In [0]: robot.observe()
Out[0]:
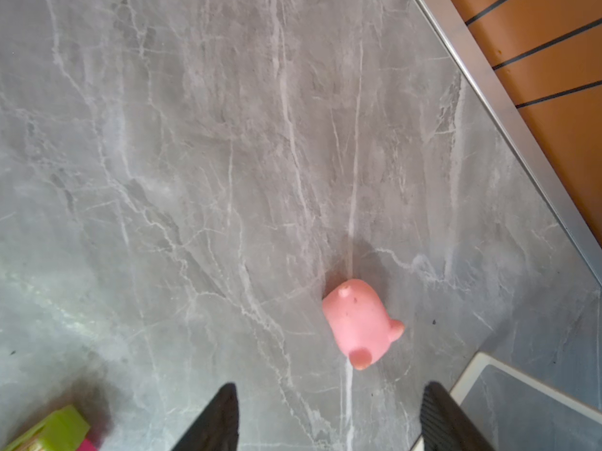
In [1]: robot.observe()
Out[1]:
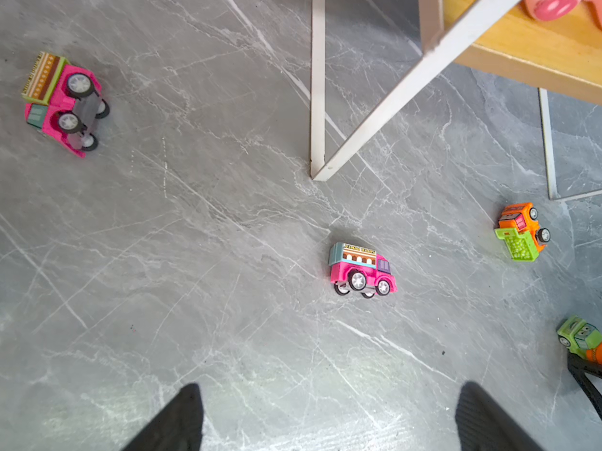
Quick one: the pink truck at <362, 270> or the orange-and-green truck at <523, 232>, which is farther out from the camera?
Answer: the orange-and-green truck
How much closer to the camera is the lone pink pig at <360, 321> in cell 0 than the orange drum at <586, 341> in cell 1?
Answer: 6.7 in
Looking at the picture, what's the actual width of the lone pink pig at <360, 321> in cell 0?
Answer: 1.6 in
